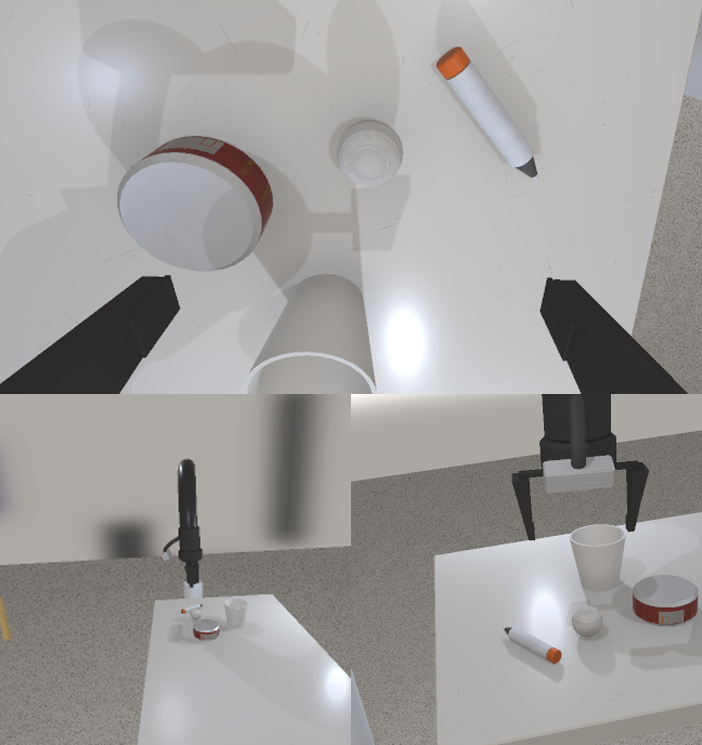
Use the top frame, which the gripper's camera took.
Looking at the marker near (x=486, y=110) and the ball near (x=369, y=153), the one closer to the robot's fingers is the ball.
